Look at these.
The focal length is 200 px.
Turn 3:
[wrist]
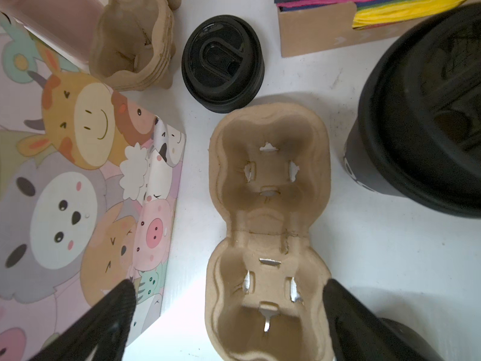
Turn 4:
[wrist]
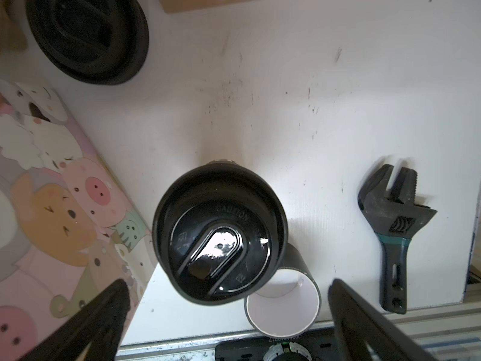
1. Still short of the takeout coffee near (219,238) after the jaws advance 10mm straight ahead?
Yes
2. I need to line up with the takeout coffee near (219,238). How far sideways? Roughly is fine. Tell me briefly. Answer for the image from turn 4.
Maybe 4mm left.
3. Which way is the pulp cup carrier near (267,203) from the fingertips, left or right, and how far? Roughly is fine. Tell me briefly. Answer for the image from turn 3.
For the pulp cup carrier near (267,203): 39mm right.
